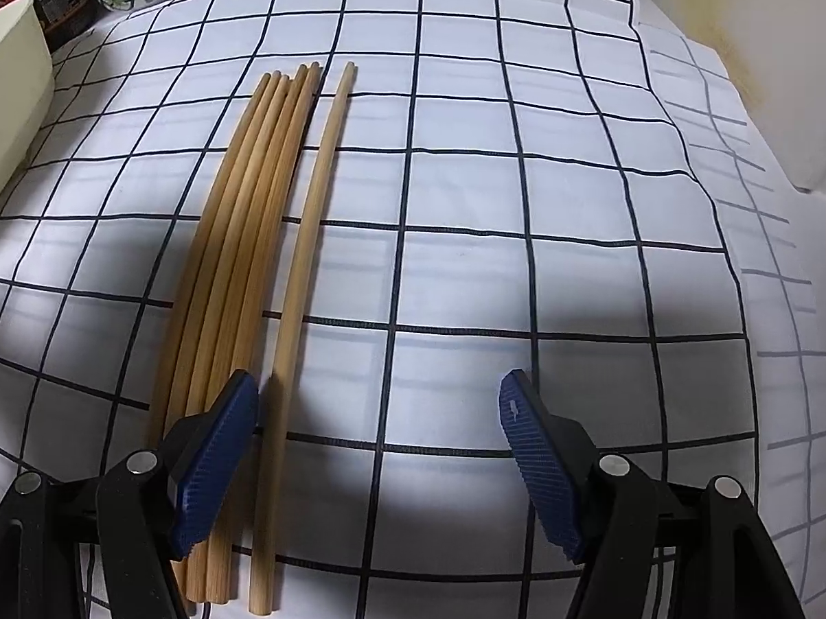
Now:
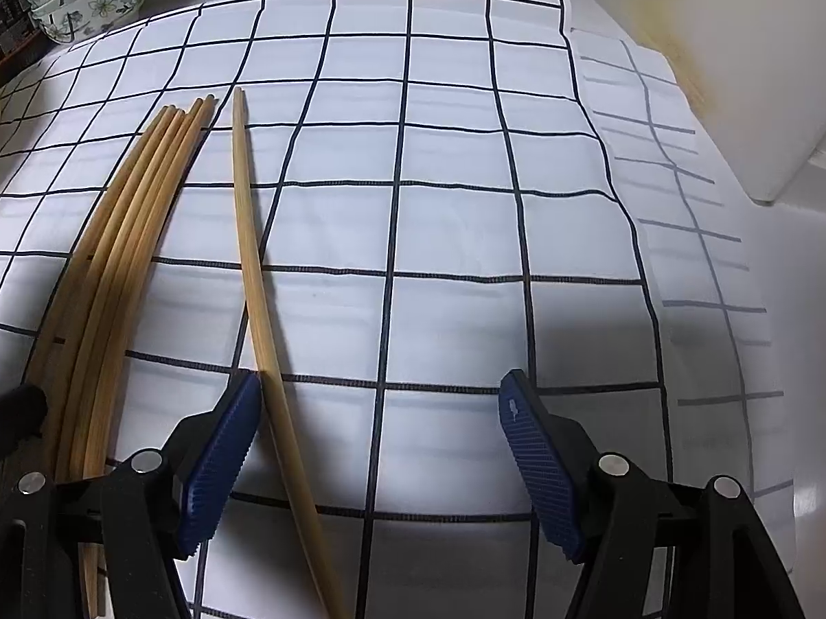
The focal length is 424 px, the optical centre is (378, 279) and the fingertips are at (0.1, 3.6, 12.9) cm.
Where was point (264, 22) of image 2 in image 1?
out of view
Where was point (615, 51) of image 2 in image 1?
[677, 46]
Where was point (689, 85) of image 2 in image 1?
[739, 80]
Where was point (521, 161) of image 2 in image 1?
[617, 142]
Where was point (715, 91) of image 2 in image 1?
[762, 87]
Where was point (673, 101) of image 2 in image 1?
[728, 95]
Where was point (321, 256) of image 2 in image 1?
[456, 218]
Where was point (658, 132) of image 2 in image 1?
[716, 122]
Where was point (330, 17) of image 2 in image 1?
out of view
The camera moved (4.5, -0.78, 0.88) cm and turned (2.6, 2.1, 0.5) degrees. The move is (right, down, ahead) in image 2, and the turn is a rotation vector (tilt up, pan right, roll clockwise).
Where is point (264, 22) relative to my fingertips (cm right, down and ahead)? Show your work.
Match in image 1: out of view, so can't triangulate
Depth: about 22.1 cm
Right of the camera: about -7.1 cm
Down from the camera: about -15.9 cm
From the fingertips = (right, down, depth) - fingertips = (-7.1, -15.9, 22.1) - (0.1, 3.6, 12.9) = (-7.2, -19.5, 9.2) cm
Would closing now pinch that exact spot? no
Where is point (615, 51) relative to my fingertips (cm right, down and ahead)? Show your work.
Match in image 1: (677, 46)
Lens distortion: too large to triangulate
Depth: about 20.5 cm
Right of the camera: about 14.8 cm
Down from the camera: about -14.2 cm
From the fingertips = (right, down, depth) - fingertips = (14.8, -14.2, 20.5) - (0.1, 3.6, 12.9) = (14.7, -17.8, 7.6) cm
Would closing now pinch that exact spot? no
